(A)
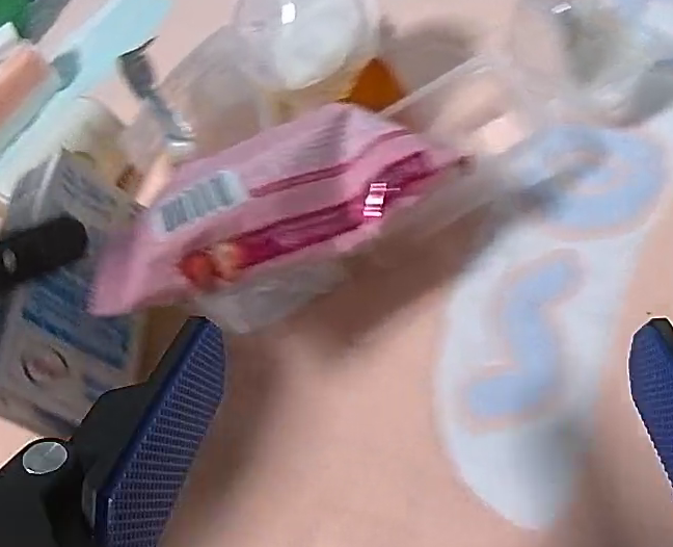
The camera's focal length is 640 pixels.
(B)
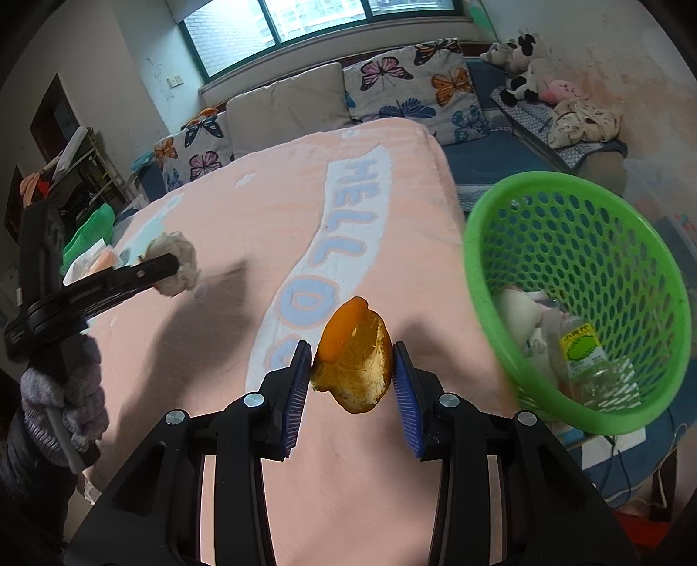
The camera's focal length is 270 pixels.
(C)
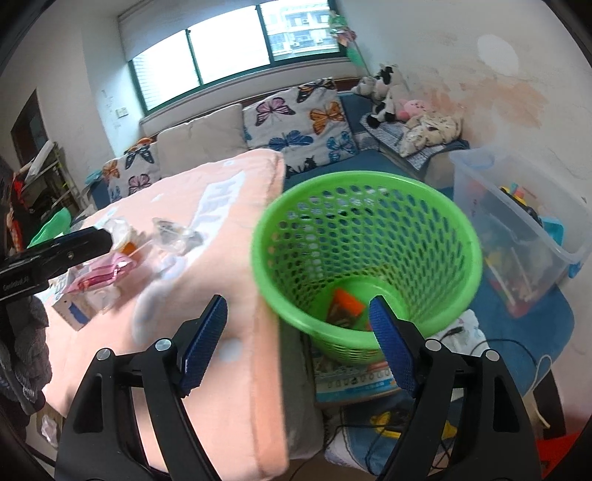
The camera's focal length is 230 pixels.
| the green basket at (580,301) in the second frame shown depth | 29.0 centimetres |
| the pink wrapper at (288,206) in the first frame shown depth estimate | 19.3 centimetres |
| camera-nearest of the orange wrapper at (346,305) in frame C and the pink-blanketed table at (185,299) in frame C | the pink-blanketed table |
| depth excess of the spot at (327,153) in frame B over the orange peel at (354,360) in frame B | 31.1 centimetres |
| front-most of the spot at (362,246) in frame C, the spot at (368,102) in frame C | the spot at (362,246) in frame C |
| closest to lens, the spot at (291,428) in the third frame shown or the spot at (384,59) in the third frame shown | the spot at (291,428) in the third frame shown |
